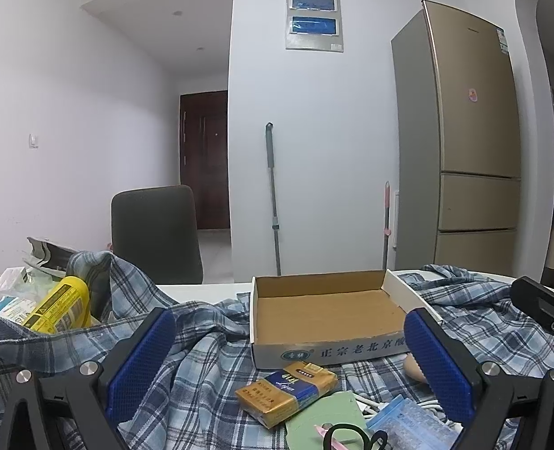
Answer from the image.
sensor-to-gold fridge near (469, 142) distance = 921mm
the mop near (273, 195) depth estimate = 1476mm
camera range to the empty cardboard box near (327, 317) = 397mm
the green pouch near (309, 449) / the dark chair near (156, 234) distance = 1006mm
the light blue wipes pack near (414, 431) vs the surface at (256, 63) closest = The light blue wipes pack near (414, 431)
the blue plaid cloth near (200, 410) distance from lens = 205mm
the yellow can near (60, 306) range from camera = 205mm
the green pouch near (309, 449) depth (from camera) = 166mm
